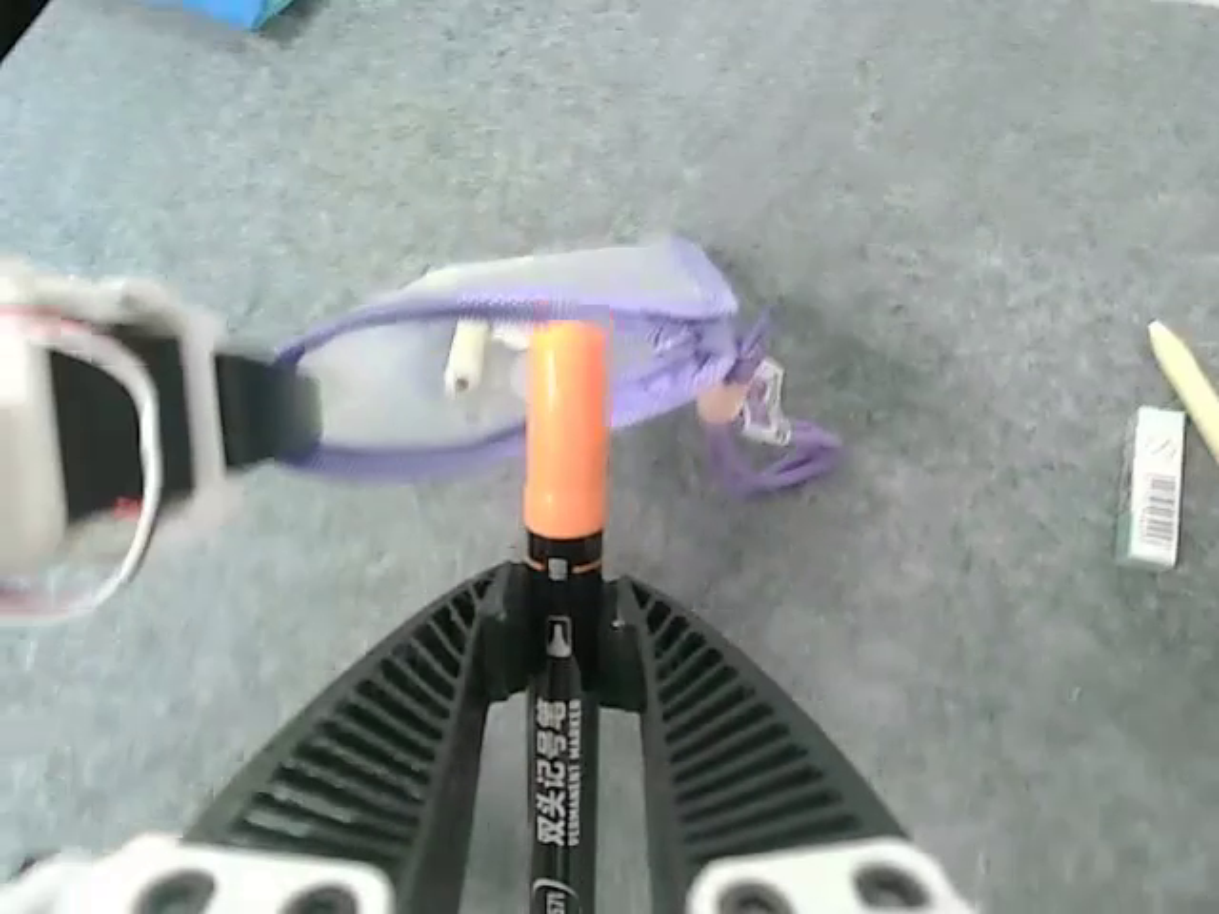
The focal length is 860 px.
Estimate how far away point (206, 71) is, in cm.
50.9
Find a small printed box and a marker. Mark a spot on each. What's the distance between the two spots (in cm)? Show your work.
Small printed box: at (1149, 518), depth ≈ 30.6 cm
Marker: at (564, 427), depth ≈ 12.7 cm
Offset across the image ≈ 19.6 cm
Depth offset = 30.6 - 12.7 = 17.9 cm
Total distance = sqrt(offset across the image^2 + depth offset^2) = sqrt(19.6^2 + 17.9^2) = 26.5 cm
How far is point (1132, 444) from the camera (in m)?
0.324
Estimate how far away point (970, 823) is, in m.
0.298
